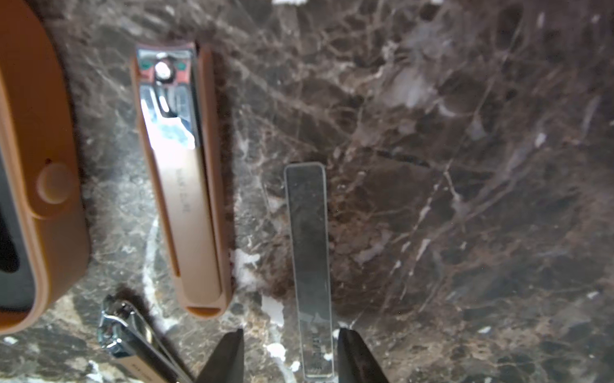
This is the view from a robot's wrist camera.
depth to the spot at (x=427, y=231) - 0.10 m
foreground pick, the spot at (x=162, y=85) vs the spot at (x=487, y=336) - the spot at (x=162, y=85)
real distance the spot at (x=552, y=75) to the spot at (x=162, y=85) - 0.11 m
